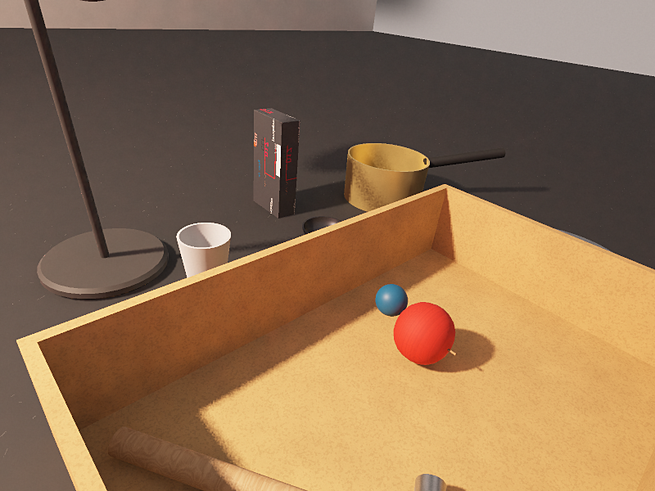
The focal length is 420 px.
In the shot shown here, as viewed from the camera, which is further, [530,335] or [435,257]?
[435,257]

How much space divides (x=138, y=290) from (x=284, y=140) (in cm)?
33.7

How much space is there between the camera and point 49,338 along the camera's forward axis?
335mm

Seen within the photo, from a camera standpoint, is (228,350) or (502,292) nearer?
(228,350)

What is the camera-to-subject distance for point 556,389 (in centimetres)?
49.2

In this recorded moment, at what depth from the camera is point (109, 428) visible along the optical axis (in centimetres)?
39.8

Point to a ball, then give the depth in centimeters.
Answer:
(391, 299), 50.1 centimeters

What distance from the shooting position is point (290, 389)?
1.496 ft

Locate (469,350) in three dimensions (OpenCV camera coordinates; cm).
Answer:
(18.0, 13.3, 53.4)

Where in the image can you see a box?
(275,161)

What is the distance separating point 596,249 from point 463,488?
1.169 feet

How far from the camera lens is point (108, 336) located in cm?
37.1

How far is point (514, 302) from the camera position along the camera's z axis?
2.072 ft

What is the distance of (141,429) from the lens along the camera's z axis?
401 mm

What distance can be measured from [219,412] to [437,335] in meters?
0.24

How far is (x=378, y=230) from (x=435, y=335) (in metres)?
0.19

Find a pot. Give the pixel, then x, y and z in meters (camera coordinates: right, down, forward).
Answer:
(391, 184), at (0.124, -0.118, 0.815)

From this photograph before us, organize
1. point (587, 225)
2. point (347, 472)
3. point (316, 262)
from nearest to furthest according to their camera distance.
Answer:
1. point (347, 472)
2. point (316, 262)
3. point (587, 225)

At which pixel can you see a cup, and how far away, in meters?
(203,238), 0.598 meters

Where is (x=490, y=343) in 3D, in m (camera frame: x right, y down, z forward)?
(0.212, 0.127, 0.549)

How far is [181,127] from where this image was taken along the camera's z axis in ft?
4.00
